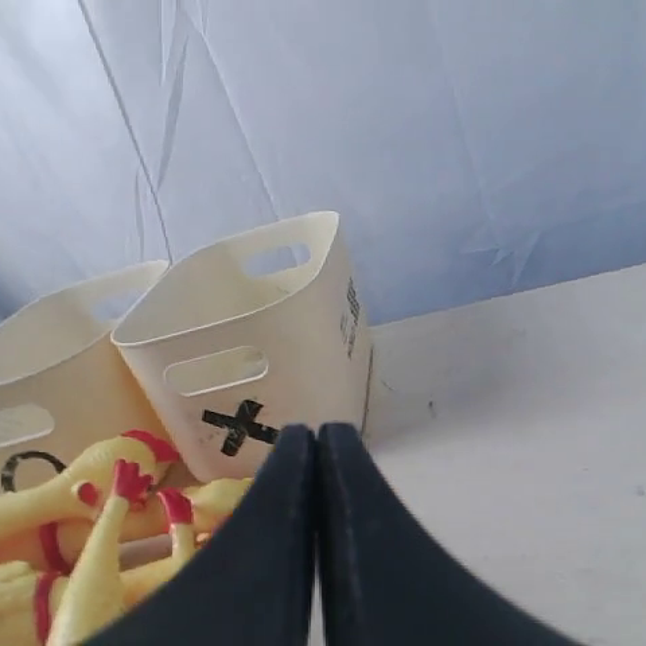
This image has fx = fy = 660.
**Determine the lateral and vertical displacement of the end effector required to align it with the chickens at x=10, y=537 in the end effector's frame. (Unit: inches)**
To center the chickens at x=10, y=537 on the tool axis, the gripper moves 7.8 in to the left and 9.1 in down.

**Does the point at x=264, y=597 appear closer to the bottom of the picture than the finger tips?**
Yes.

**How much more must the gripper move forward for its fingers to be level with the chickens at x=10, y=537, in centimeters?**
Close to 25.8 cm.

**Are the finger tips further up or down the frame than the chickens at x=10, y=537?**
In the frame, the finger tips appear further up.

